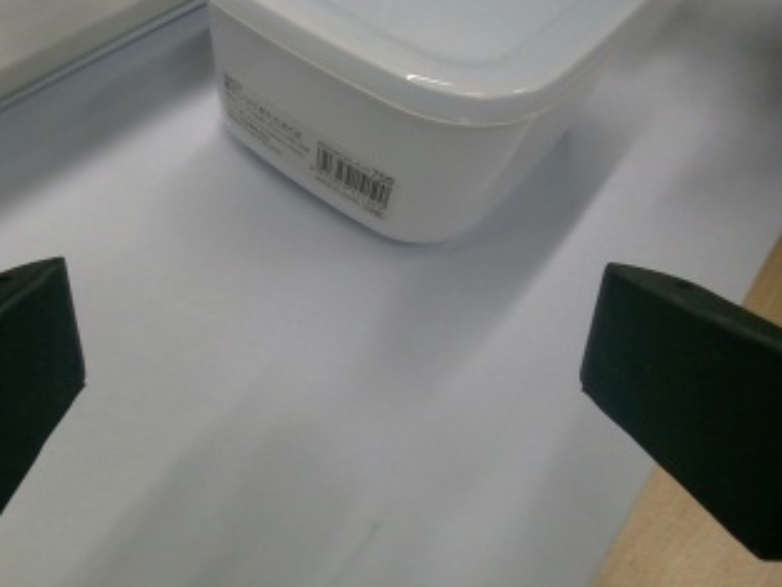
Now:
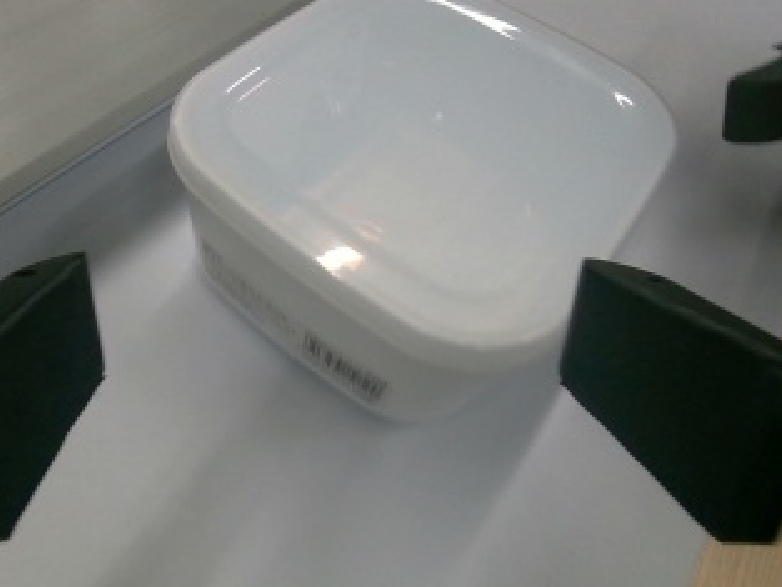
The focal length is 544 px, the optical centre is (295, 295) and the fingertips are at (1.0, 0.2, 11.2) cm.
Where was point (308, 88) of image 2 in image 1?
out of view
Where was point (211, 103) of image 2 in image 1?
out of view
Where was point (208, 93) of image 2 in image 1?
out of view
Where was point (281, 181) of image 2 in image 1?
out of view
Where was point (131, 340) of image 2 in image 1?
[155, 204]
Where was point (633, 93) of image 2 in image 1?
out of view
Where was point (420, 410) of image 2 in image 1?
[438, 218]
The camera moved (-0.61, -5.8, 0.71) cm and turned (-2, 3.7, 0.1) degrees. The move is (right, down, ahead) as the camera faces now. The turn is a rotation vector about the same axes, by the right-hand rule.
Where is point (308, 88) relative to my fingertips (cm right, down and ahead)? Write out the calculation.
Same point in image 1: out of view, so can't triangulate
Depth by eye ~ 15.2 cm
Right of the camera = (x - centre x) * depth / focal length = (308 - 295) * 15.2 / 544 = 0.4 cm
Down from the camera = (y - centre y) * depth / focal length = (88 - 295) * 15.2 / 544 = -5.8 cm
Offset = (right, down, depth) - fingertips = (0.4, -5.8, 15.2) - (1.0, 0.2, 11.2) = (-0.6, -6.0, 4.0) cm
Would the fingertips close on that exact spot? no
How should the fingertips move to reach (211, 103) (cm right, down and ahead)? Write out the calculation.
Same point in image 1: out of view, so can't triangulate
Depth by eye ~ 14.3 cm
Right of the camera = (x - centre x) * depth / focal length = (211 - 295) * 14.3 / 544 = -2.2 cm
Down from the camera = (y - centre y) * depth / focal length = (103 - 295) * 14.3 / 544 = -5.0 cm
Offset = (right, down, depth) - fingertips = (-2.2, -5.0, 14.3) - (1.0, 0.2, 11.2) = (-3.2, -5.2, 3.1) cm
Would the fingertips close on that exact spot? no
